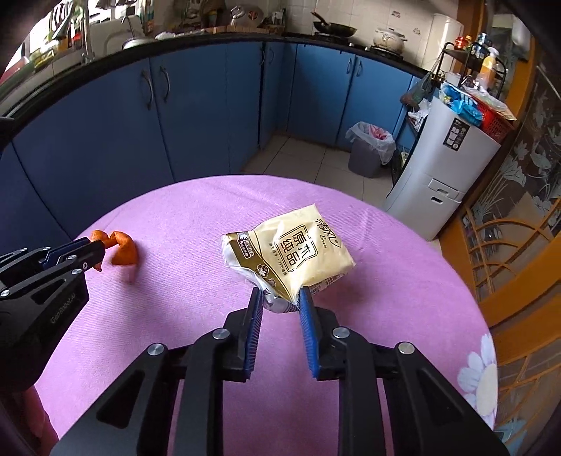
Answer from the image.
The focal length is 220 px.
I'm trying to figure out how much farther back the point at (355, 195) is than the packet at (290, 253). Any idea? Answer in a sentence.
Depth-wise, the point at (355, 195) exceeds the packet at (290, 253) by 105.2 centimetres.
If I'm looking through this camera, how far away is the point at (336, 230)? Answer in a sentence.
In this image, the depth of the point at (336, 230) is roughly 20.7 centimetres.
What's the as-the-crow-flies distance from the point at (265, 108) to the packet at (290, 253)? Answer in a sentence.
The straight-line distance between the point at (265, 108) and the packet at (290, 253) is 127.4 centimetres.
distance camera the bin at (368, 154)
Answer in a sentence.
The camera sees the bin at (368, 154) at a depth of 117.0 centimetres.
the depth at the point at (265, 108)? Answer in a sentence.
The z-distance from the camera to the point at (265, 108) is 112.7 centimetres.
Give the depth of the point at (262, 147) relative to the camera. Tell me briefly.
The depth at the point at (262, 147) is 133.3 centimetres.
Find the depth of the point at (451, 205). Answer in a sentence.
The distance between the lens and the point at (451, 205) is 80.6 centimetres.
